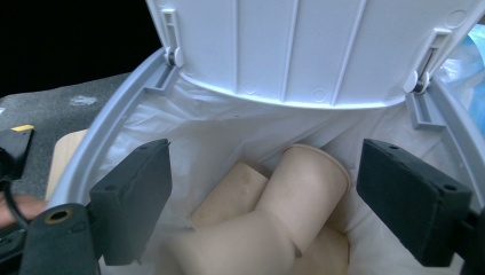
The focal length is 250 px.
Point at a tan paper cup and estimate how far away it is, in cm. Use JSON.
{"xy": [309, 185], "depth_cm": 21.7}
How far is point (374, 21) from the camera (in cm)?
12.8
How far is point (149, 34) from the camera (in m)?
1.15
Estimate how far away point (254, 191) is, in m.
0.25
